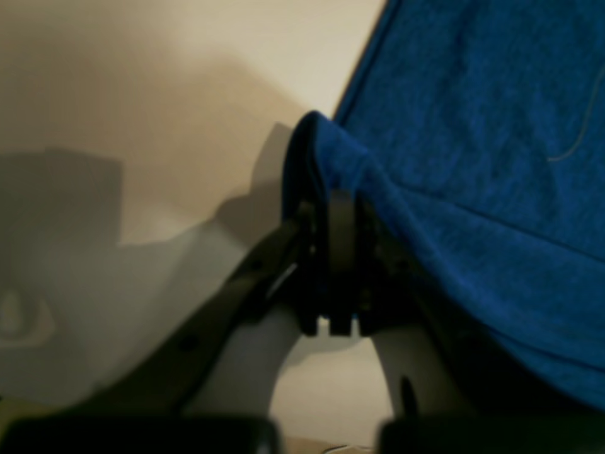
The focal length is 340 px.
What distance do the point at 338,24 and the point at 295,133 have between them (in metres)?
0.040

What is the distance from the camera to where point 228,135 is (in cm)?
12.6

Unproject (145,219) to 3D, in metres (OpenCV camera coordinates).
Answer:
(-0.057, -0.003, 0.131)

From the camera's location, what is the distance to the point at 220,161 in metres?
0.128

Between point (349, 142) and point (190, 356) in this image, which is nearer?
point (190, 356)

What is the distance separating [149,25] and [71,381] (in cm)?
13.6

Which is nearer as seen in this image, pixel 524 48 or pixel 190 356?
pixel 190 356

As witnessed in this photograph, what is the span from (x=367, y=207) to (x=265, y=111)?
5.2 cm

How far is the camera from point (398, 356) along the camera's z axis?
79 mm

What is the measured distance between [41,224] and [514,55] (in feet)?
0.616

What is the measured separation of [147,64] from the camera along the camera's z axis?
0.390 ft

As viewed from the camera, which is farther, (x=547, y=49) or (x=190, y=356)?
(x=547, y=49)

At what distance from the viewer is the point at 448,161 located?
135 millimetres

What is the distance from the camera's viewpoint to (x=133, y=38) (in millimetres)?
117

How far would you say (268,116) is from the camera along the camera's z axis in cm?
12.5

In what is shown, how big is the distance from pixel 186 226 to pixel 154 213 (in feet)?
0.038

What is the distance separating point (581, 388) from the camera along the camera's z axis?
175 mm

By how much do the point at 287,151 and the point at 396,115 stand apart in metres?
0.044

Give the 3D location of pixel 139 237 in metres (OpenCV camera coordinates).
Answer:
(-0.059, 0.004, 0.132)

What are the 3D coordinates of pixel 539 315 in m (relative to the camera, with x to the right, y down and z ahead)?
(0.123, 0.046, 0.166)

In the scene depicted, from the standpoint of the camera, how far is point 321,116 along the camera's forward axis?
0.123 metres
